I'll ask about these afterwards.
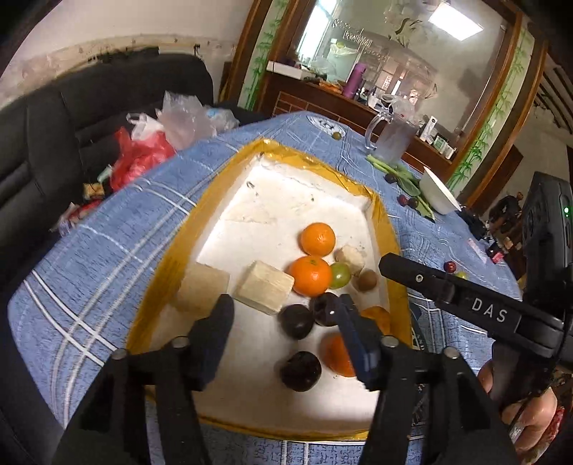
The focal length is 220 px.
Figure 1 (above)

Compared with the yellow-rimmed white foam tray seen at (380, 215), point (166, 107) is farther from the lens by 0.232 m.
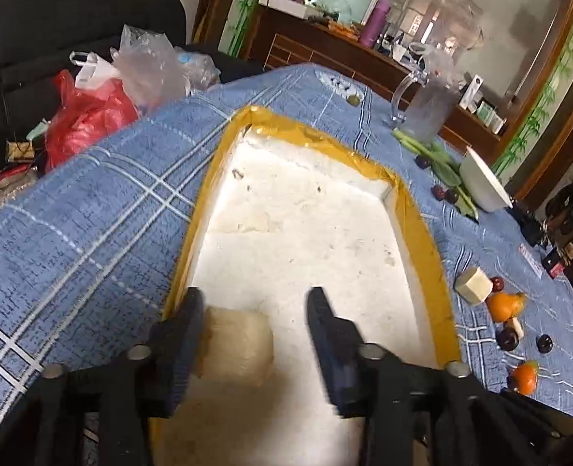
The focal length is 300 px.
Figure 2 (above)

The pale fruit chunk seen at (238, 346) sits 0.124 m from the camera.
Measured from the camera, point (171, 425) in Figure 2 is 0.112 m away.
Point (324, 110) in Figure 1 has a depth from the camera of 1.033 m.
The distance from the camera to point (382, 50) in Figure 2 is 1.040 m.
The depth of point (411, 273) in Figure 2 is 0.249 m.
